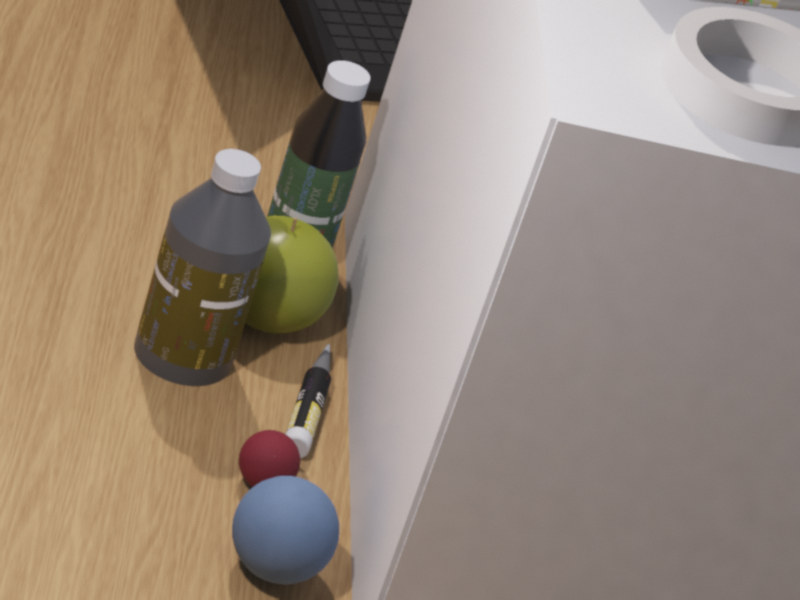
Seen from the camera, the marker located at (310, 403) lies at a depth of 1.94 m.
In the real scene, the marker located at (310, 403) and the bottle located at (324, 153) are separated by 0.19 m, point to point.
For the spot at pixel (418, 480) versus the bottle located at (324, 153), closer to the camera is the spot at pixel (418, 480).
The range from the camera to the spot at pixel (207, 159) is 2.17 m.
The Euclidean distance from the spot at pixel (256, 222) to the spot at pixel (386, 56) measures 0.47 m.
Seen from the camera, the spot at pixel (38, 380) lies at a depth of 1.91 m.
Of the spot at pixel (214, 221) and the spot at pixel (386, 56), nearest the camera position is the spot at pixel (214, 221).
